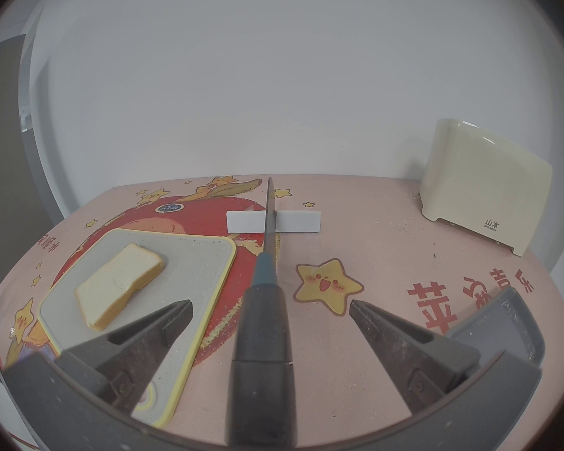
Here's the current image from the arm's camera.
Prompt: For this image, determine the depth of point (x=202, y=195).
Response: approximately 31.8 cm

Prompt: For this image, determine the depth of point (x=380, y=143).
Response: approximately 33.5 cm

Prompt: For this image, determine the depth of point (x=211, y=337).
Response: approximately 10.5 cm

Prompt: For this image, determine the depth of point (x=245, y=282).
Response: approximately 14.9 cm

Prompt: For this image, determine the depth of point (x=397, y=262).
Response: approximately 16.0 cm

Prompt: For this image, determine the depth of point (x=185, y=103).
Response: approximately 31.0 cm

